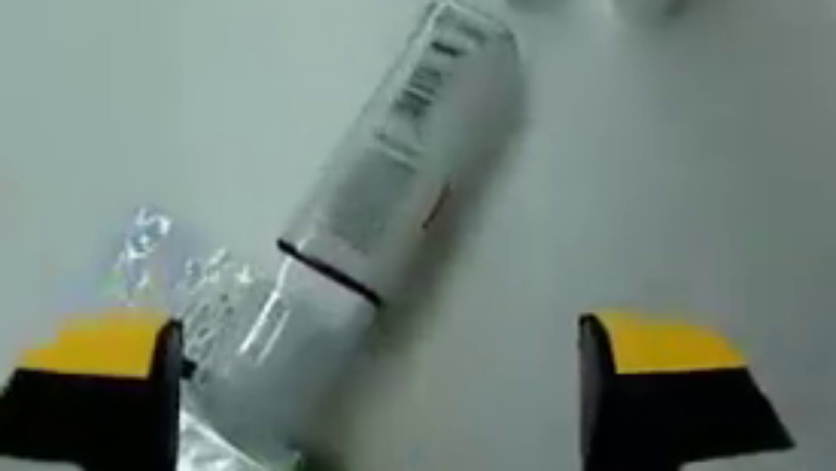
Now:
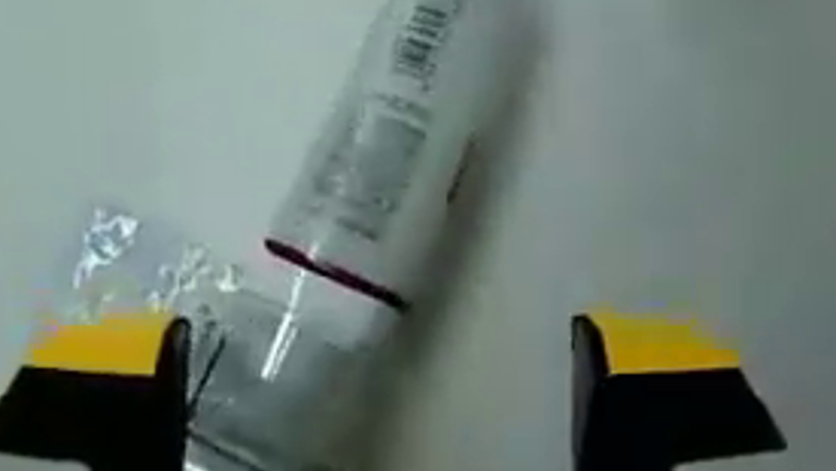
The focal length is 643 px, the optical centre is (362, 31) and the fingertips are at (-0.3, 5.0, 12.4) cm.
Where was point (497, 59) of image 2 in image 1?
[476, 120]
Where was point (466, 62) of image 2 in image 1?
[453, 118]
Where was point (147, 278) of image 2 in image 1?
[175, 270]
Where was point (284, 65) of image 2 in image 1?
[300, 103]
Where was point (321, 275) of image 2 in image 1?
[322, 273]
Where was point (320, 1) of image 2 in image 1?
[335, 52]
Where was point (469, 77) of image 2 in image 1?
[453, 132]
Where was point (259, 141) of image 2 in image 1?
[276, 164]
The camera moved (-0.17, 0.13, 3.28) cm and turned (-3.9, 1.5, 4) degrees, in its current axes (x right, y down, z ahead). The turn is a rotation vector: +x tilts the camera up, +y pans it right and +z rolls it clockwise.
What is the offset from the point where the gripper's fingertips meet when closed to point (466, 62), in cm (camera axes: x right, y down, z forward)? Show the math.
Match in image 1: (453, 118)
Lens distortion: small
Without the rotation = (453, 118) rotated by (3.9, -1.5, -4) degrees = (440, 68)
Shift in x = 440 - 466 = -26 px
Pixels from centre = 440 - 362 = 78 px
Depth = (focal length * move right - pixels from centre * move ahead) / shift = (643 * (-0.17) - 78 * 3.28) / (-26) = (-109.31 - 255.84) / (-26) = -365.15 / (-26) = 14.0 cm
Right of the camera = (x - centre x) * depth / focal length = (466 - 362) * 14.0 / 643 = 2.3 cm
Down from the camera = (y - centre y) * depth / focal length = (62 - 31) * 14.0 / 643 = 0.7 cm
From the fingertips = (right, down, depth) - fingertips = (2.3, 0.7, 14.0) - (-0.3, 5.0, 12.4) = (2.6, -4.3, 1.6) cm
If I closed now, would that point be between the fingertips? no
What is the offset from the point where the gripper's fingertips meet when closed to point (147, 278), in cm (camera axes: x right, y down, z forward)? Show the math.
Match in image 1: (175, 270)
Lens distortion: large, but it mostly cancels out here
Without the rotation = (175, 270) rotated by (3.9, -1.5, -4) degrees = (177, 236)
Shift in y = 236 - 278 = -42 px
Pixels from centre = 236 - 31 = 205 px
Depth = (focal length * move down - pixels from centre * move ahead) / shift = (643 * 0.13 - 205 * 3.28) / (-42) = (83.59 - 672.4) / (-42) = -588.81 / (-42) = 14.0 cm
Right of the camera: about -5.2 cm
Down from the camera: about 5.9 cm
From the fingertips = (right, down, depth) - fingertips = (-5.2, 5.9, 14.0) - (-0.3, 5.0, 12.4) = (-4.9, 0.9, 1.6) cm
If I closed now, would that point be between the fingertips? no
